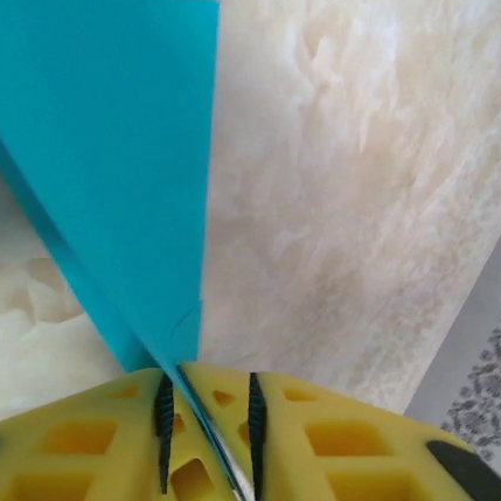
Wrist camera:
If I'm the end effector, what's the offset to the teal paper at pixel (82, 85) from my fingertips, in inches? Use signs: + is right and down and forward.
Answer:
[-1.2, -2.2, 1.5]
